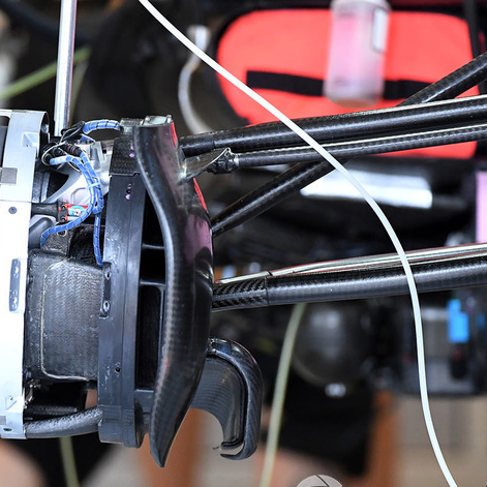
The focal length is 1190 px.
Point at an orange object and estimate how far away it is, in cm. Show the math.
Position in the image: (304, 62)
Edges: (217, 60), (469, 60)
Span in the image = 469 - 217 = 252 px
True span ≈ 33.3 cm
Distance = focal length · true span / span in the image = 1190 · 33.3 / 252 = 157.2 cm
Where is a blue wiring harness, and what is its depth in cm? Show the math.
Position in the image: (87, 174)
Edges: (84, 123), (96, 263)
Span in the image = √((96 - 84)² + (263 - 123)²) = 141 px
True span ≈ 13.9 cm
Distance = focal length · true span / span in the image = 1190 · 13.9 / 141 = 117.3 cm
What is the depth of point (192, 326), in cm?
110.7
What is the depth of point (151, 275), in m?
1.16
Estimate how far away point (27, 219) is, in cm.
115.2
